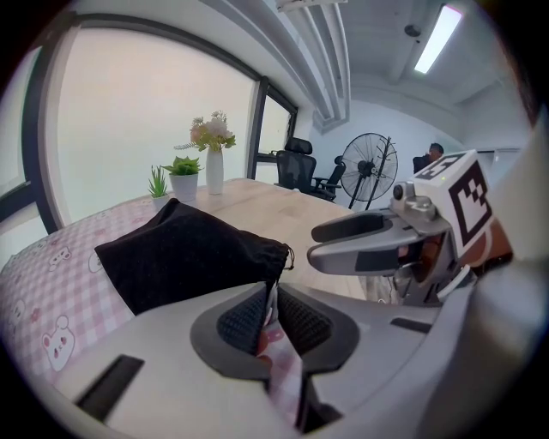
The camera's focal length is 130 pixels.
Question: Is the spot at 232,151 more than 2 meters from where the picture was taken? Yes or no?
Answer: no

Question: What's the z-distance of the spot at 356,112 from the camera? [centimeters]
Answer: The distance between the lens and the spot at 356,112 is 197.5 centimeters.

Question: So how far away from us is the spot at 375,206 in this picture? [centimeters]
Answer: In this image, the depth of the spot at 375,206 is roughly 233.5 centimeters.

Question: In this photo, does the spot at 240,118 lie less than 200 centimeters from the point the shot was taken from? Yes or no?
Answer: yes

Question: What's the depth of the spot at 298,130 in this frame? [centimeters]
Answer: The camera is separated from the spot at 298,130 by 184.0 centimeters.

